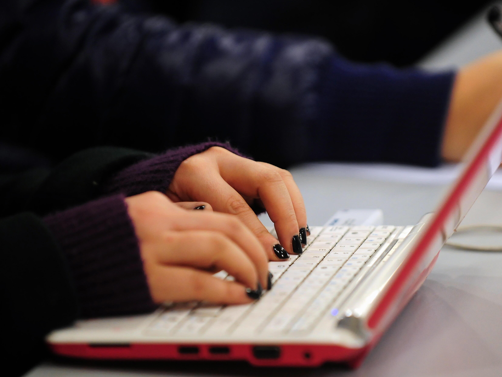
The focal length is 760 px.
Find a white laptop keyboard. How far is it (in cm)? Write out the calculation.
Position in the image: (288, 289)
Edges: (149, 334), (397, 227)
Size in pixels = sqrt((397 - 149)**2 + (334 - 227)**2) = 270 px
Physical size ~ 12.4 cm
Depth = focal length * physical size / size in pixels = 760 * 12.4 / 270 = 34.9 cm
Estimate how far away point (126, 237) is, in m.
0.348
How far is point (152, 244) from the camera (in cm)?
34.6
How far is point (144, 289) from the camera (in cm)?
34.4
